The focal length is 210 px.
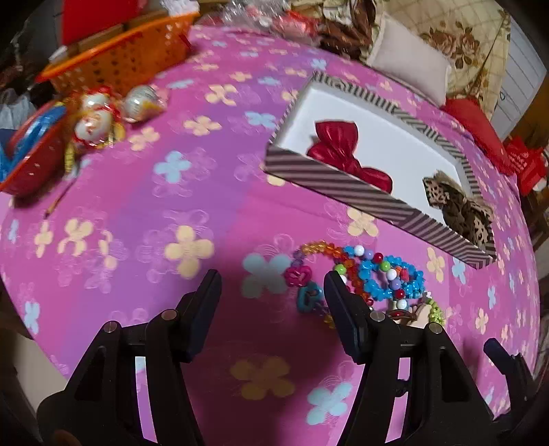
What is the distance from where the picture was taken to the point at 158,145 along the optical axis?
0.201m

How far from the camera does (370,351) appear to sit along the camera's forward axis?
0.063 m

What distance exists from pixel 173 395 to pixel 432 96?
3.507 ft

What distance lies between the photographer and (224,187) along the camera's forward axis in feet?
0.613

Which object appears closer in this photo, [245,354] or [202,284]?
[202,284]

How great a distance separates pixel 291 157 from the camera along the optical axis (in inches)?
6.72

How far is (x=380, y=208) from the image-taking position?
182 mm

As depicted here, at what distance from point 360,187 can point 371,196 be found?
0.046 ft

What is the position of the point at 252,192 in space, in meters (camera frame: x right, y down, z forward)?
(-0.017, -0.029, 0.189)

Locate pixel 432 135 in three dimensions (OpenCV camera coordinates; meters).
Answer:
(0.292, -0.162, 0.276)

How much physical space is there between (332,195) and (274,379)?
164mm

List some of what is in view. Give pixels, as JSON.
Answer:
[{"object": "beaded bracelets", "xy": [381, 278]}]

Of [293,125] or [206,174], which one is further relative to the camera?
[293,125]

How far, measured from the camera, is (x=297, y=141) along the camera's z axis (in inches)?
8.98

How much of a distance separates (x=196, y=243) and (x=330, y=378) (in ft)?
0.484

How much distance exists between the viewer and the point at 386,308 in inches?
6.07

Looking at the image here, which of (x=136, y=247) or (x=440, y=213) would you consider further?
(x=440, y=213)

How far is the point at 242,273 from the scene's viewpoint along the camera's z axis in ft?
0.504
